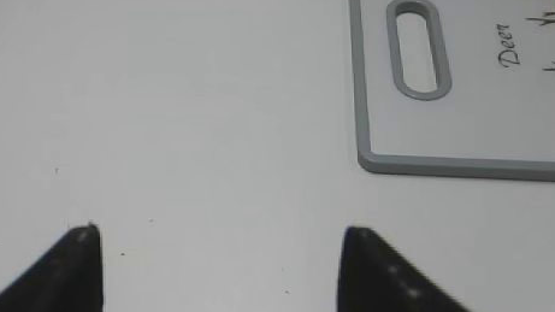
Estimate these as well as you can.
So how far away from us is the board at pixel <470, 160> in this picture? (Unit: millimetres) Digits only.
385
Is the board at pixel <470, 160> positioned to the left or right of the gripper in this frame?
right
